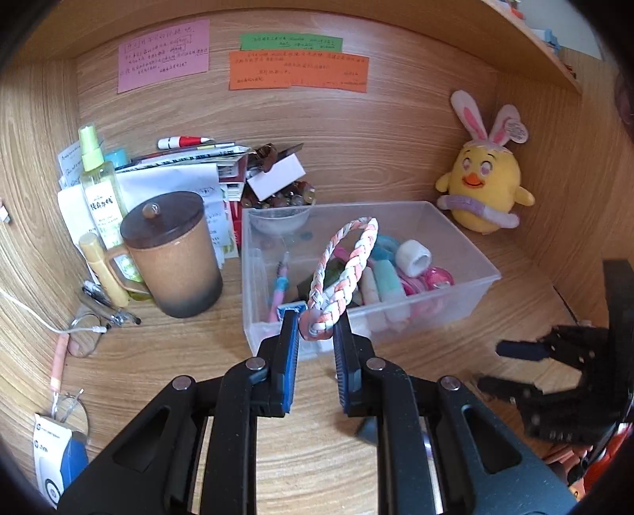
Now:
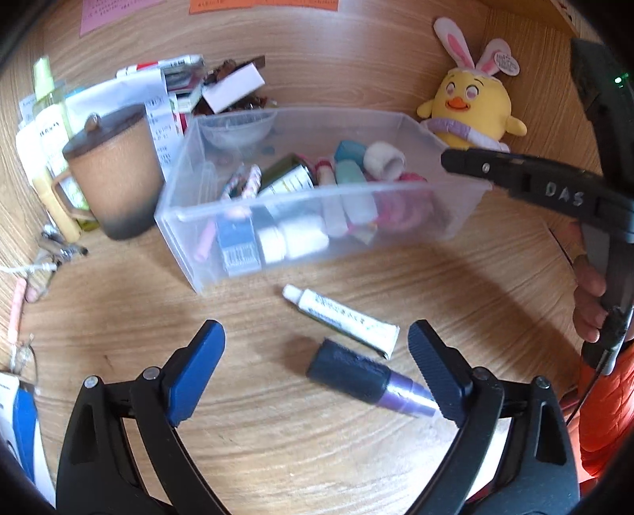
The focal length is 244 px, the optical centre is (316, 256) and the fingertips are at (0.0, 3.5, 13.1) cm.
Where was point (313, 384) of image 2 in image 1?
[359, 441]
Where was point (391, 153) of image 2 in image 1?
[419, 252]
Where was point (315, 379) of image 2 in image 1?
[361, 438]
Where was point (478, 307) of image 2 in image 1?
[486, 374]
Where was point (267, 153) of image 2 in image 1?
[305, 238]
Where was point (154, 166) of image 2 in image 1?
[211, 256]
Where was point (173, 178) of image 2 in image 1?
[247, 288]
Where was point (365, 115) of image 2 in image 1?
[393, 207]
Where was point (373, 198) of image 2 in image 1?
[408, 305]
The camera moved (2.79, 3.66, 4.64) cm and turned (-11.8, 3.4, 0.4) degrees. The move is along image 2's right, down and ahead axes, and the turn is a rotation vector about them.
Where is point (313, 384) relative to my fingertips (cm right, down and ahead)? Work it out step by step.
Same point in image 1: (359, 441)
Lens distortion: too large to triangulate
Depth ≈ 13.6 cm
Right of the camera ≈ -0.2 cm
Down from the camera ≈ 7.9 cm
From the fingertips = (right, down, depth) - fingertips = (-0.2, 7.9, 13.6) - (0.0, 3.5, 13.1) = (-0.2, 4.4, 0.5) cm
Between the fingers? no
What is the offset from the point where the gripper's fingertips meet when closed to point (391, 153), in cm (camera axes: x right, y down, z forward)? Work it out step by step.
Same point in image 1: (419, 252)
Lens distortion: too large to triangulate
Depth ≈ 20.0 cm
Right of the camera ≈ 6.8 cm
Down from the camera ≈ -9.3 cm
From the fingertips = (right, down, depth) - fingertips = (6.8, -9.3, 20.0) - (0.0, 3.5, 13.1) = (6.8, -12.8, 6.9) cm
Between the fingers? no
